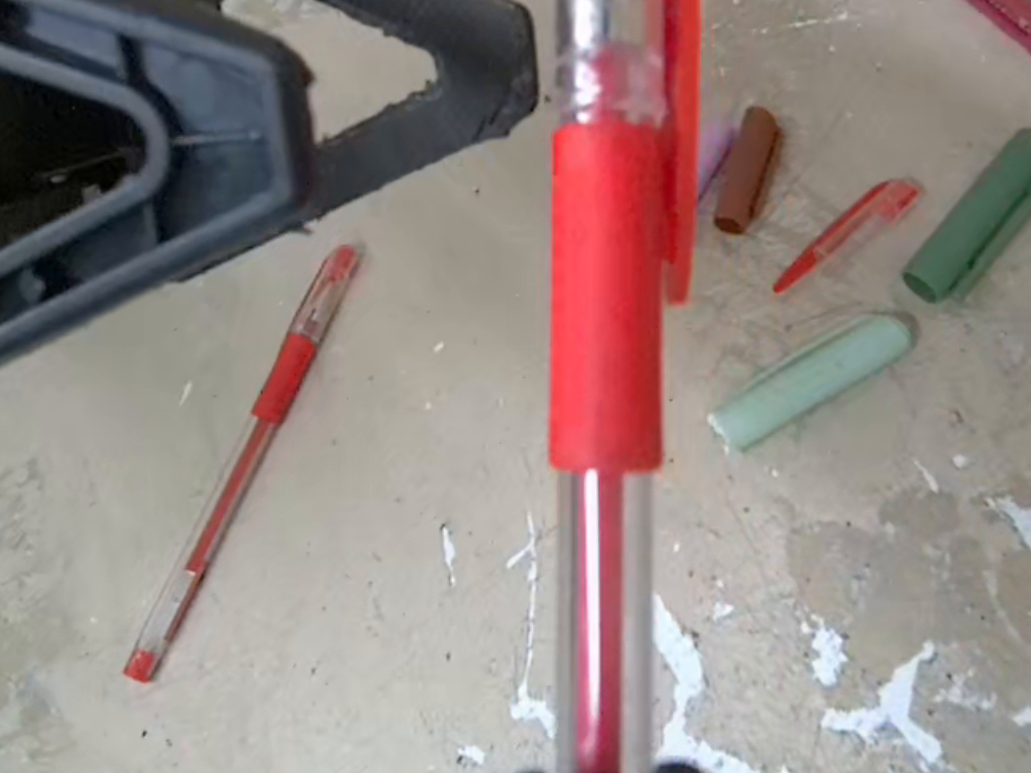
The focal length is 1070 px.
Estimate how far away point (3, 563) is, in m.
0.382
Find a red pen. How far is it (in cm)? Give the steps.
Position in the image: (887, 204)
Opposite edges: (782, 271), (915, 183)
Span in the image = √((915 − 782)² + (271 − 183)²) = 159 px
True span ≈ 4.7 cm
Distance from the camera = focal length × true span / span in the image = 1070 × 4.7 / 159 = 31.6 cm
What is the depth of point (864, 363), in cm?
29.8
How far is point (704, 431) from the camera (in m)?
0.314
